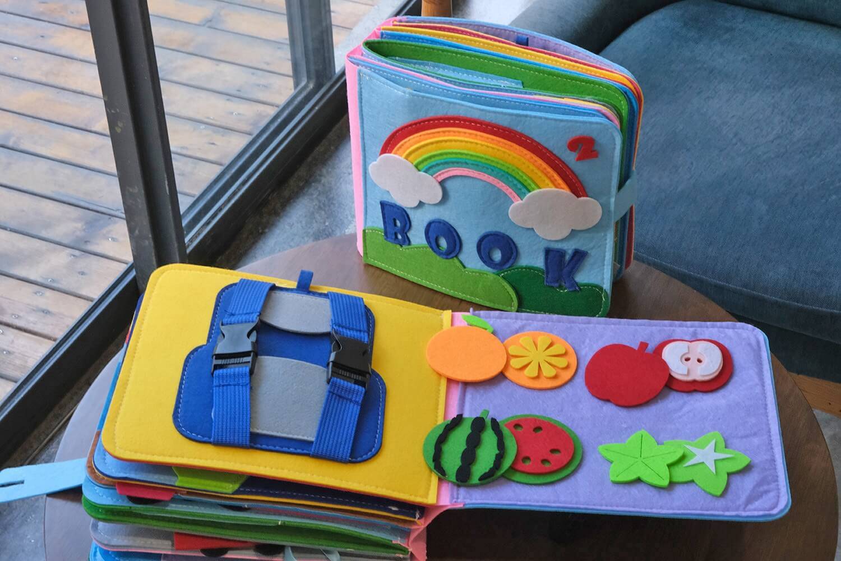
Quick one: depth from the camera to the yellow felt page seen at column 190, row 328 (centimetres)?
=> roughly 88.0 cm
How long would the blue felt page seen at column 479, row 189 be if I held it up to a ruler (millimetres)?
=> roughly 195 mm
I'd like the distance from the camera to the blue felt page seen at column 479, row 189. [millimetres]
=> roughly 942 mm
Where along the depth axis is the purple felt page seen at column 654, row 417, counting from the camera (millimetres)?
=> roughly 866 mm
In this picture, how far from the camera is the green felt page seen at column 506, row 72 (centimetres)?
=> roughly 94.1 cm
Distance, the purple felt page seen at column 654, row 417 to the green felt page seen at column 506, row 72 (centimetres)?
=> roughly 26.7 cm
